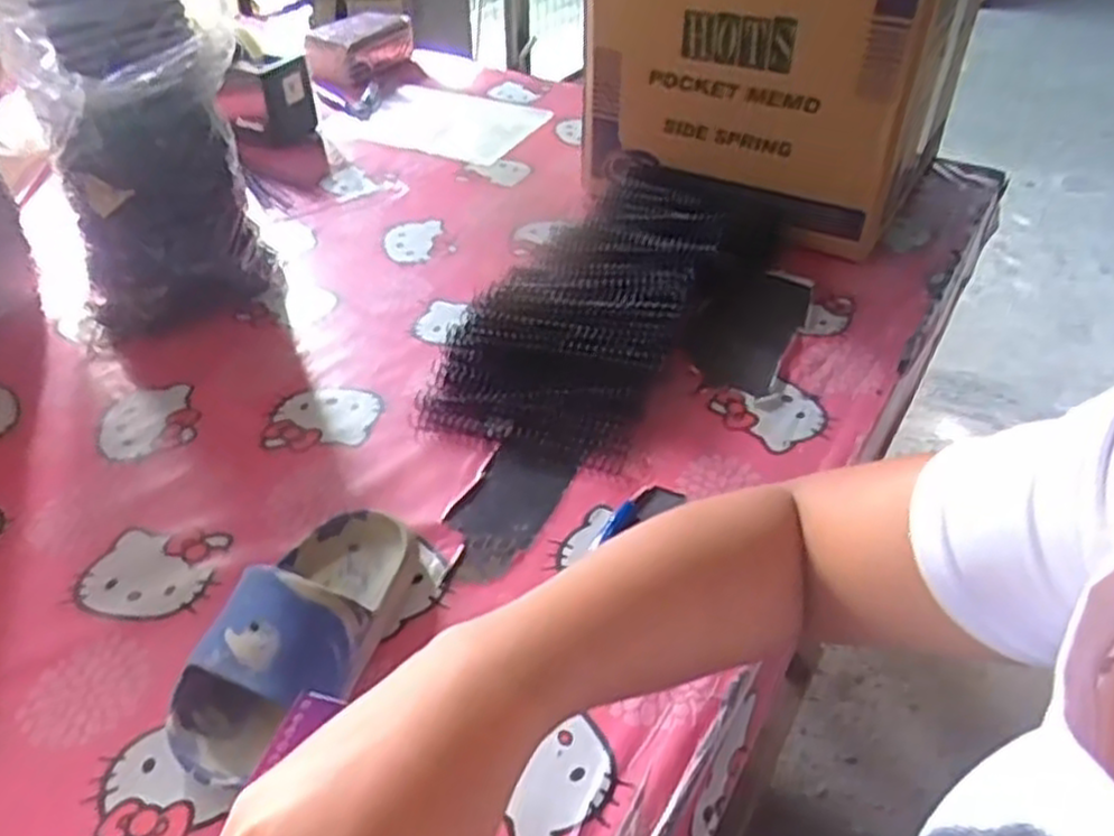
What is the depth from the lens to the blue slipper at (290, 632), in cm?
45.6
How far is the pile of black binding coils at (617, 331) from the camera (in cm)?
70.5
